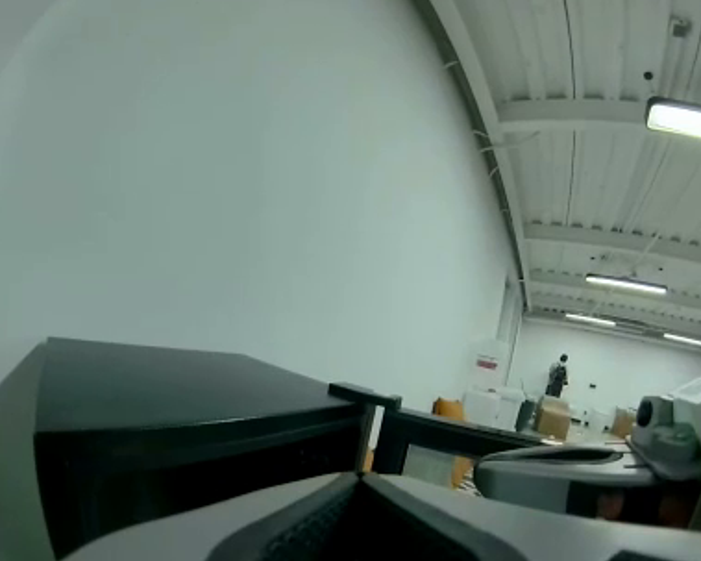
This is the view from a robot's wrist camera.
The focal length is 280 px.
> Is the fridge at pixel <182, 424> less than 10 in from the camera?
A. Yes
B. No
A. Yes
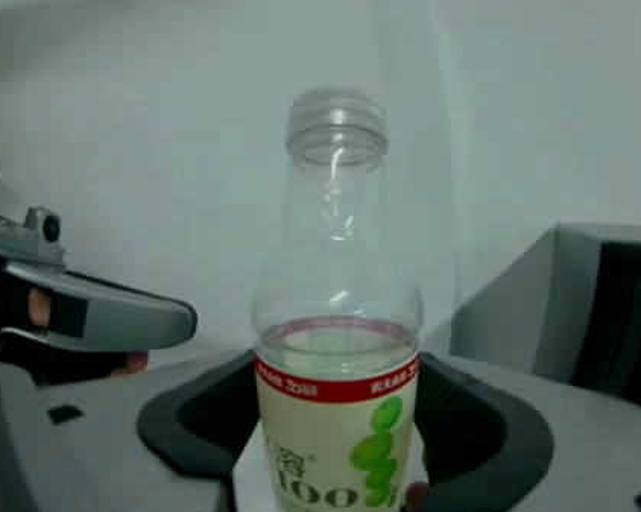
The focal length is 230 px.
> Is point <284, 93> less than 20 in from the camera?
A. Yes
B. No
A. Yes
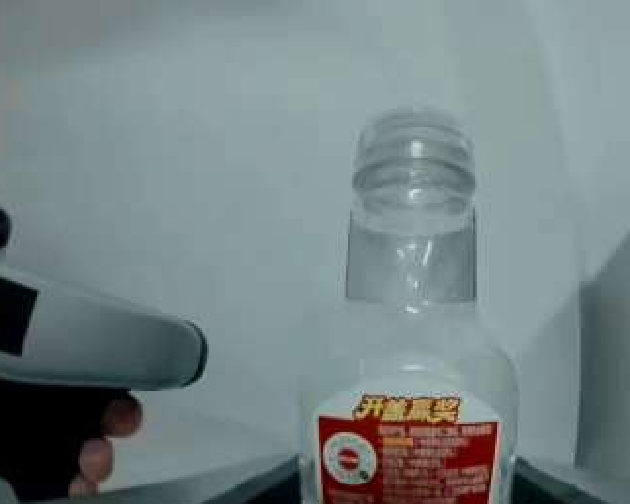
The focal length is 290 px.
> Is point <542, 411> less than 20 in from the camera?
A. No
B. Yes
B. Yes
